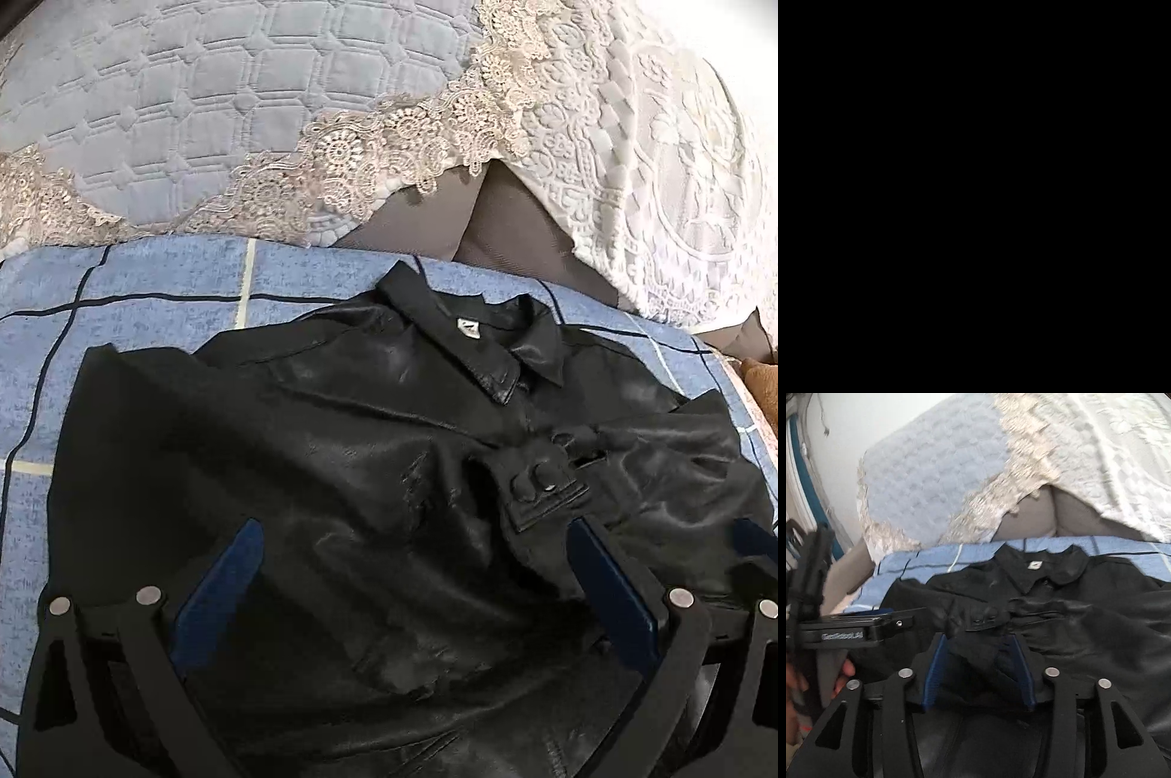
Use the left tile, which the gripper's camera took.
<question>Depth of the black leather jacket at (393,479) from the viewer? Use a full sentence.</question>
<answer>The black leather jacket at (393,479) is at a depth of 0.163 metres.</answer>
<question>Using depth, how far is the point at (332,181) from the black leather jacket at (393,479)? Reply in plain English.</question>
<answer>Straight-line distance, the point at (332,181) to the black leather jacket at (393,479): 0.270 metres.</answer>
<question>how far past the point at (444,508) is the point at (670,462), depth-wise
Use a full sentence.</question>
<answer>Seen from the camera, the point at (670,462) lies further off than the point at (444,508) by about 0.069 metres.</answer>
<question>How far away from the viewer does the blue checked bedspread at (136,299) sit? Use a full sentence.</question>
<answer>The camera sees the blue checked bedspread at (136,299) at a depth of 0.244 metres.</answer>
